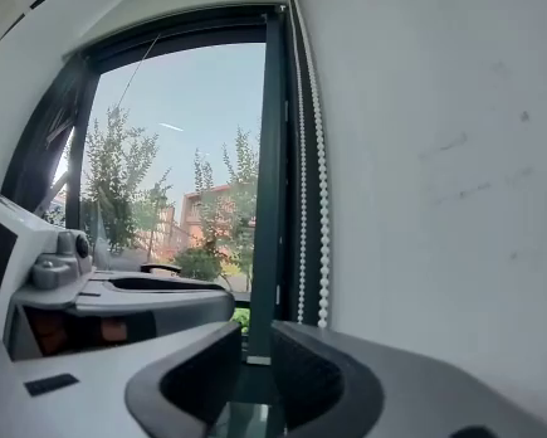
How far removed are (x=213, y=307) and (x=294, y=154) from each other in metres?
0.197

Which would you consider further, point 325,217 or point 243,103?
point 243,103

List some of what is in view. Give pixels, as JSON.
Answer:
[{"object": "chain", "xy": [322, 161]}]

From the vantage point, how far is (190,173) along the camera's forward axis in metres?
0.456

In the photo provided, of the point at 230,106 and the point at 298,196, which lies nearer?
the point at 298,196

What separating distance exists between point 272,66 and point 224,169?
0.254 m

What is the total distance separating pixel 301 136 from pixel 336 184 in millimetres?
82

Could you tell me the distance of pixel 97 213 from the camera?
0.462 meters

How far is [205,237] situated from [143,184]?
23.7 cm

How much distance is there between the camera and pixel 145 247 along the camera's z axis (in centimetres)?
45.9

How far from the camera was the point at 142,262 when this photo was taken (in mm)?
457

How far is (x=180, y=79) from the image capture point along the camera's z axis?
1.507 feet

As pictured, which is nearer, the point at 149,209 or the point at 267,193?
the point at 267,193

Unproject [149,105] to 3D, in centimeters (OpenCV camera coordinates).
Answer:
(-36.7, -35.0, 45.7)

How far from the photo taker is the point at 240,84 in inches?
18.13

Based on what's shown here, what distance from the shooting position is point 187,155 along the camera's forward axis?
1.496ft

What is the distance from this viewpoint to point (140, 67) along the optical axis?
460 mm

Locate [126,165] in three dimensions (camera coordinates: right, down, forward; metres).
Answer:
(-0.427, -0.163, 0.456)
